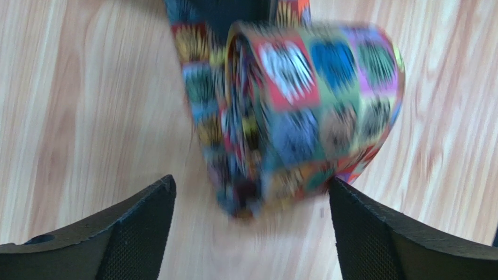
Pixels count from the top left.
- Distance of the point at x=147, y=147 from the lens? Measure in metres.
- 0.161 metres
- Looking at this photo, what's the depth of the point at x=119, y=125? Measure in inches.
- 6.3 inches
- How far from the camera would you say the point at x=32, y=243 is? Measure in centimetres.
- 7.1 centimetres
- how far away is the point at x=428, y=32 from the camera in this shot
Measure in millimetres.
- 173 millimetres
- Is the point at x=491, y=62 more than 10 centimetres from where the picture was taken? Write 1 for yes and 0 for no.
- 1
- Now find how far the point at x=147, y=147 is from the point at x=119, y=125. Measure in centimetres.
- 1.8 centimetres
